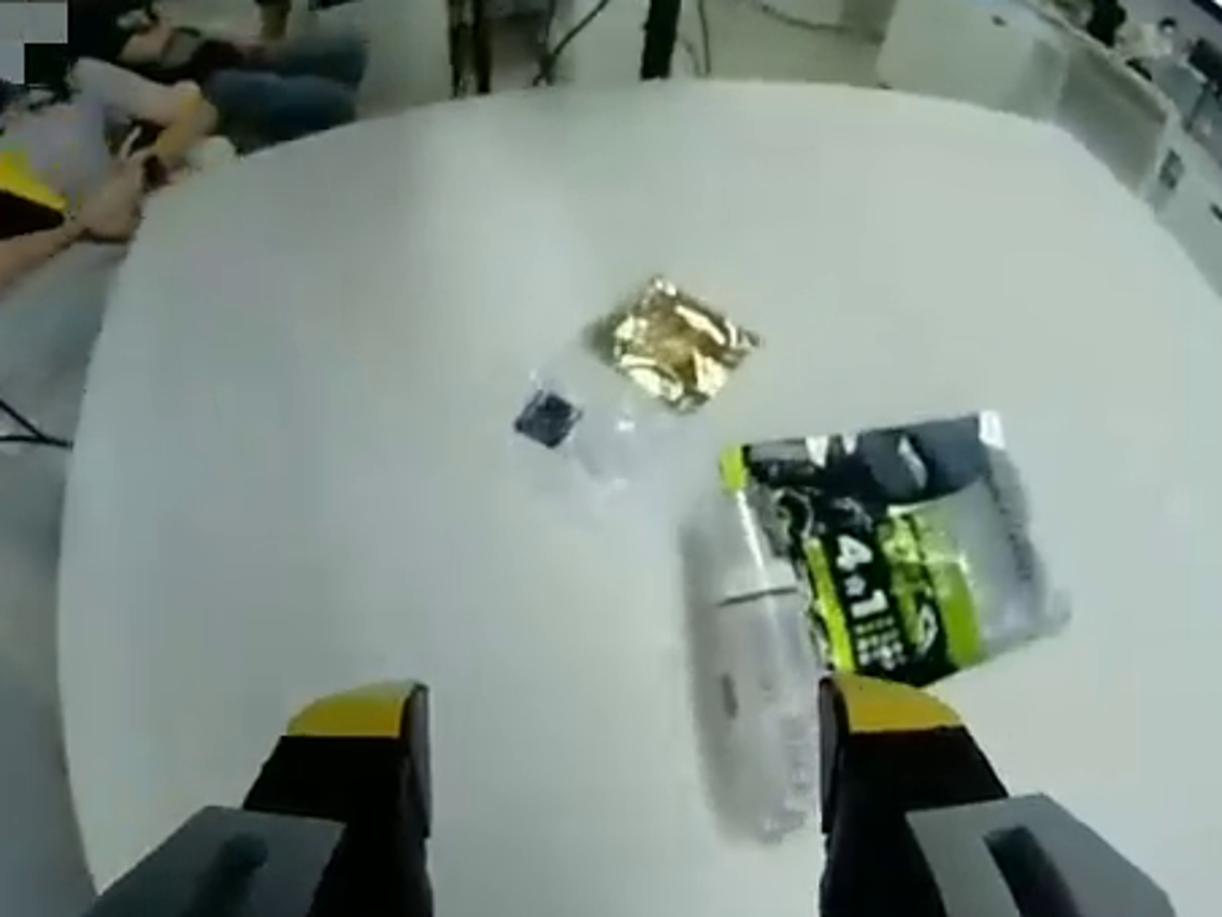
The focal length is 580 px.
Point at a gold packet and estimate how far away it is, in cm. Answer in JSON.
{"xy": [677, 344], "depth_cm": 26.8}
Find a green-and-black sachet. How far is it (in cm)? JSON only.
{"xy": [915, 553], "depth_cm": 21.9}
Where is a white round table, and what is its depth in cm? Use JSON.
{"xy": [366, 407], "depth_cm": 23.6}
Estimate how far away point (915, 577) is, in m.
0.213
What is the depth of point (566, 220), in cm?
31.3
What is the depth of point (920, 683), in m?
0.189
